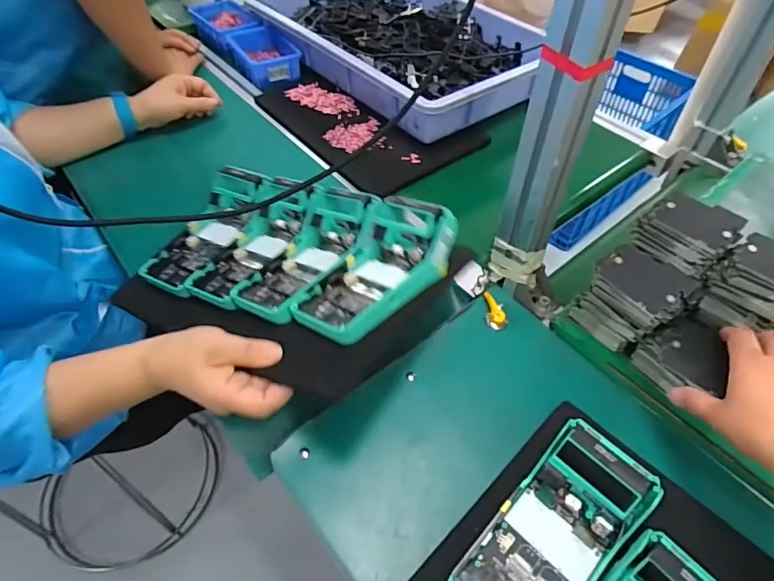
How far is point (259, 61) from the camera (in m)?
0.933
